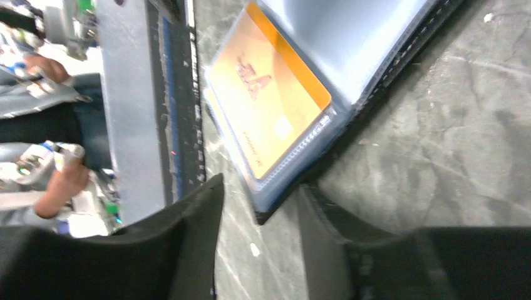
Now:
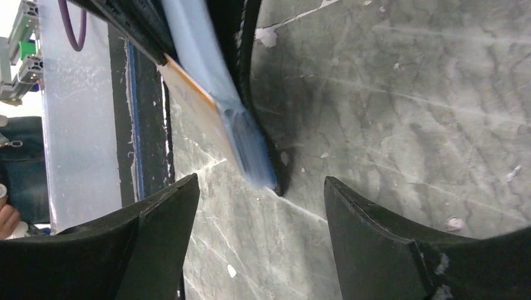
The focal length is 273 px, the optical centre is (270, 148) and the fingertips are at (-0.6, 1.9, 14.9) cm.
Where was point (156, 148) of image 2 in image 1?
[187, 112]
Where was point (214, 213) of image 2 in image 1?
[239, 188]
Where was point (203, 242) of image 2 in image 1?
[229, 215]
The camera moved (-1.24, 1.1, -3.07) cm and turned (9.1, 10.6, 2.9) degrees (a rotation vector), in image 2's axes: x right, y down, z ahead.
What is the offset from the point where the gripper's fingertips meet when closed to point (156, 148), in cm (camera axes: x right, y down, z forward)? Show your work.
Same point in image 1: (187, 112)
Lens distortion: small
Corrected for the turn = (187, 112) rotated by (-9.1, -10.6, -2.9) degrees = (128, 160)
Parallax in x = 128 - 156 = -28 px
Pixels from centre = 128 - 270 = -142 px
Depth = (focal length * move right - pixels from centre * move ahead) / parallax = (273 * (-1.24) - (-142) * (-3.07)) / (-28) = (-338.52 - 435.94) / (-28) = -774.46 / (-28) = 27.7 cm
Right of the camera = (x - centre x) * depth / focal length = (156 - 270) * 27.7 / 273 = -11.6 cm
Down from the camera = (y - centre y) * depth / focal length = (148 - 148) * 27.7 / 273 = 0.0 cm
Offset = (right, down, depth) - fingertips = (-11.6, 0.0, 27.7) - (-0.6, 1.9, 14.9) = (-11.0, -1.9, 12.8) cm
Would the fingertips close on that exact spot? no
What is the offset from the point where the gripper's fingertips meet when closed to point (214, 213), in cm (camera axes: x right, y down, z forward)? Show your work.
Same point in image 1: (239, 188)
Lens distortion: small
Corrected for the turn = (239, 188) rotated by (-9.1, -10.6, -2.9) degrees = (187, 239)
Parallax in x = 187 - 214 = -27 px
Pixels from centre = 187 - 270 = -83 px
Depth = (focal length * move right - pixels from centre * move ahead) / parallax = (273 * (-1.24) - (-83) * (-3.07)) / (-27) = (-338.52 - 254.81) / (-27) = -593.33 / (-27) = 22.0 cm
Right of the camera = (x - centre x) * depth / focal length = (214 - 270) * 22.0 / 273 = -4.5 cm
Down from the camera = (y - centre y) * depth / focal length = (213 - 148) * 22.0 / 273 = 5.2 cm
Offset = (right, down, depth) - fingertips = (-4.5, 5.2, 22.0) - (-0.6, 1.9, 14.9) = (-3.9, 3.3, 7.1) cm
Would the fingertips close on that exact spot? no
